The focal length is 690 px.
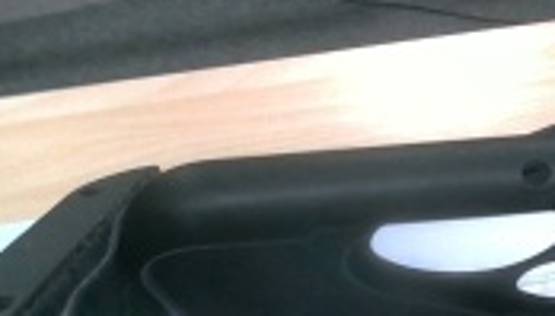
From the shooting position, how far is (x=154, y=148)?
1.173 ft

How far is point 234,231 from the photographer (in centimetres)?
8.1

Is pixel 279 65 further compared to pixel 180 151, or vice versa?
pixel 279 65

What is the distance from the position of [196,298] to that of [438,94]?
29.5 centimetres

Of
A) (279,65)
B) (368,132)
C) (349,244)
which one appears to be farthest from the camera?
(279,65)

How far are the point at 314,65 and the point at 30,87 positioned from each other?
1128 millimetres

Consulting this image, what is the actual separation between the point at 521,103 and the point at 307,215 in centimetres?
31.0

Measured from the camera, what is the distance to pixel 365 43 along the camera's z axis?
4.656 ft

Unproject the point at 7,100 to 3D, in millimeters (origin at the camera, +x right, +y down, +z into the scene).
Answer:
(-141, -31, 392)

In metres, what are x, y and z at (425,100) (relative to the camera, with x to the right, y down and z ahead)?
(0.080, -0.031, 0.364)

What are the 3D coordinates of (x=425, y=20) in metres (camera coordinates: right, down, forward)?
(0.319, -0.293, 1.450)

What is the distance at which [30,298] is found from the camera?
0.07m

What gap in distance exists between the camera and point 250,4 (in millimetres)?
1508

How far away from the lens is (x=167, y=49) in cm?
144.2

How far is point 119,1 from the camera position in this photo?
1544 mm

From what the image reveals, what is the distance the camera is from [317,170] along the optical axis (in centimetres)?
7.9

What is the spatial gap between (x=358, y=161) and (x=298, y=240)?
0.01 metres

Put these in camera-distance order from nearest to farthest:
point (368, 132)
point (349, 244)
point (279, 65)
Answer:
point (349, 244) → point (368, 132) → point (279, 65)

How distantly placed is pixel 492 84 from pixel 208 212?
0.32 metres

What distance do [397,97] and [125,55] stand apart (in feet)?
3.75

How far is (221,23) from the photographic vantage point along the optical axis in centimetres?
148.1

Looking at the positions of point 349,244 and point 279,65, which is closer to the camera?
point 349,244
